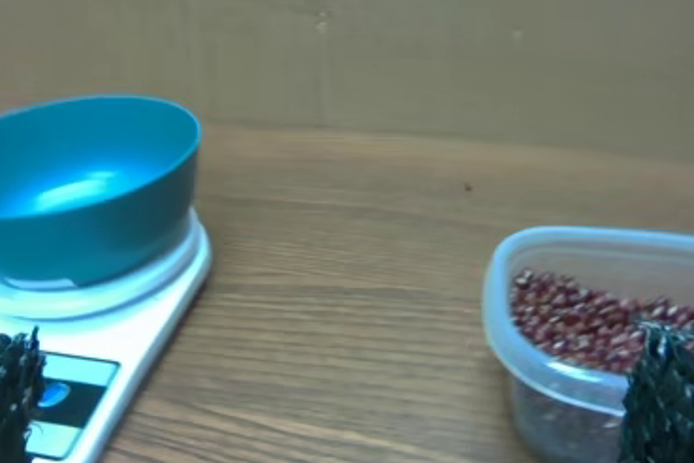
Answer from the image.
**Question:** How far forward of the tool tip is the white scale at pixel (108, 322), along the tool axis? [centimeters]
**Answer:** 20.0

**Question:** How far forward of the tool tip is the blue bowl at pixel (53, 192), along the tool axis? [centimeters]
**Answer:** 31.0

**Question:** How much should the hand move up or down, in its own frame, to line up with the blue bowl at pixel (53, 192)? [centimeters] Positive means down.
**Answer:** 14.2

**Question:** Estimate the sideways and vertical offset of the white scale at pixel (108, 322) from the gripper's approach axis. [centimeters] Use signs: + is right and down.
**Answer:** [-13.3, 16.5]

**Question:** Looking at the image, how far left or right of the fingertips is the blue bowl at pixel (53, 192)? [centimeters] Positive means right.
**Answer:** -20.7

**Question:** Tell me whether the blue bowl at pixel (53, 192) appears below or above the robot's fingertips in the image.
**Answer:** above

